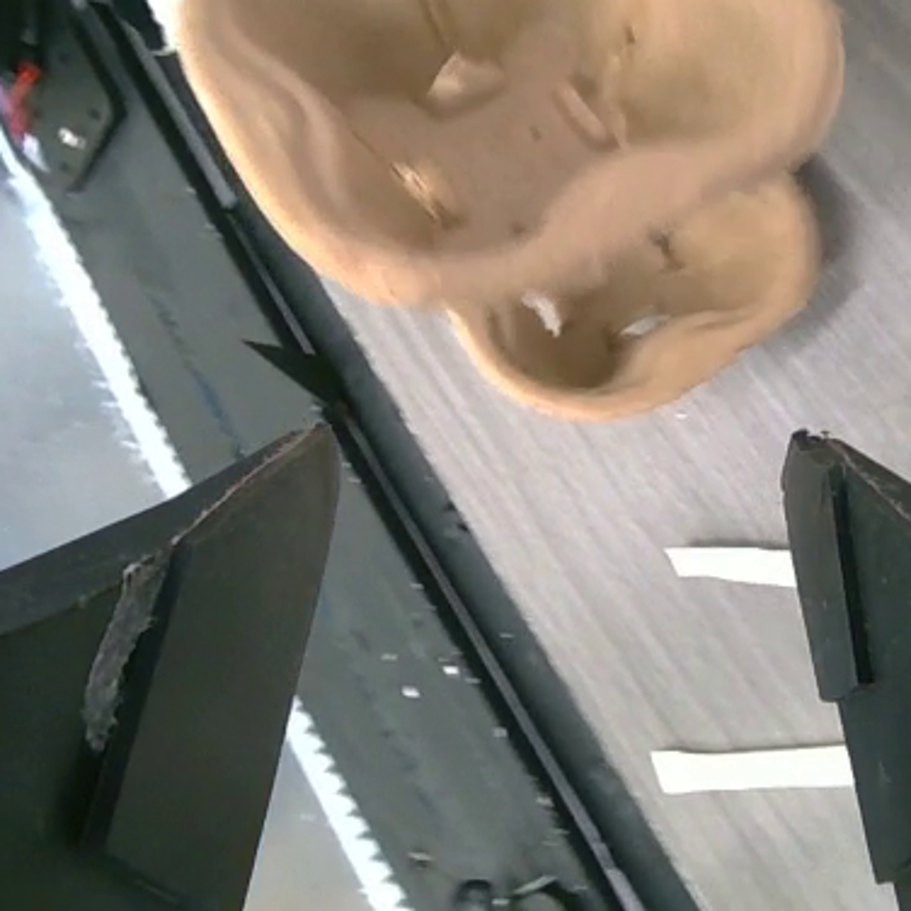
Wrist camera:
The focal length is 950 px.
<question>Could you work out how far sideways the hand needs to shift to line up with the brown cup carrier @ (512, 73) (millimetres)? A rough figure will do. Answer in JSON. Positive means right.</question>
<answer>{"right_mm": -12}</answer>
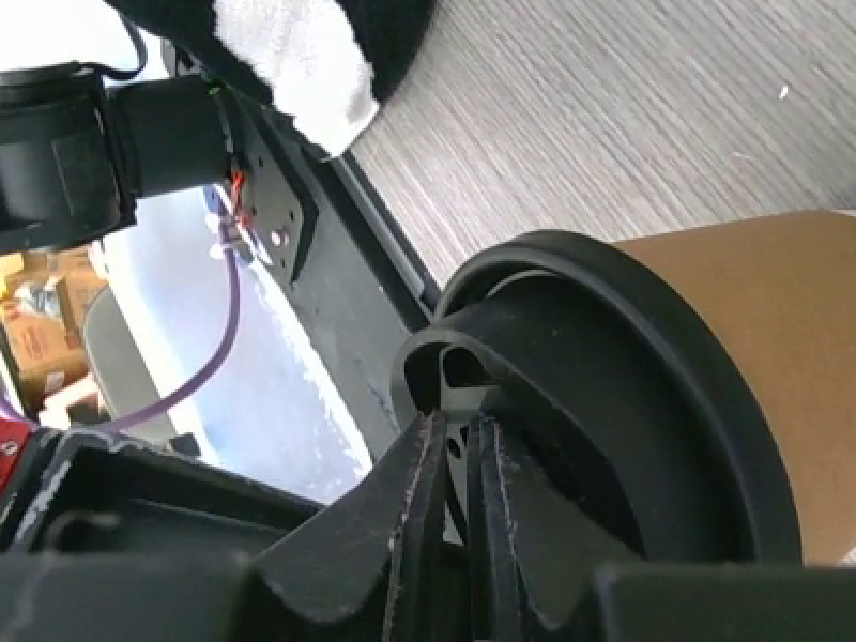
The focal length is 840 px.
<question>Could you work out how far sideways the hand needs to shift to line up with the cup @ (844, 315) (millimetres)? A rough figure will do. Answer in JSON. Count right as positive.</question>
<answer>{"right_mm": 65}</answer>
